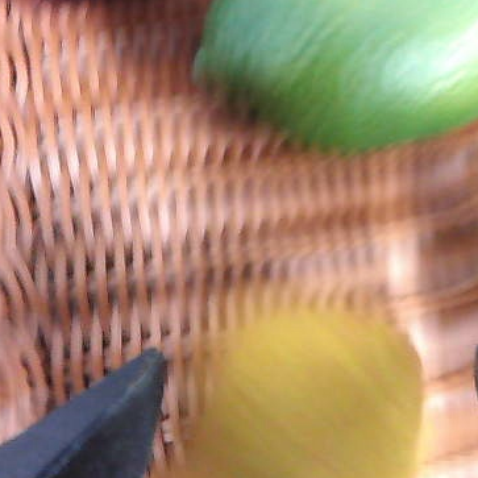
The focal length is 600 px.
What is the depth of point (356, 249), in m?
0.169
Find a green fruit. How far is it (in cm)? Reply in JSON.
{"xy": [371, 28], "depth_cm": 12.6}
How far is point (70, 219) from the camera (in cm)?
16.3
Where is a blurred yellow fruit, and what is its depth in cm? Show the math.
Location: (306, 423)
Edge pixels: (195, 419), (422, 419)
Size in pixels = 422 − 195 = 227 px
True size ≈ 4.8 cm
Distance = focal length × true size ÷ size in pixels = 600 × 4.8 ÷ 227 = 12.7 cm
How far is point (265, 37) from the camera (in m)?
0.132
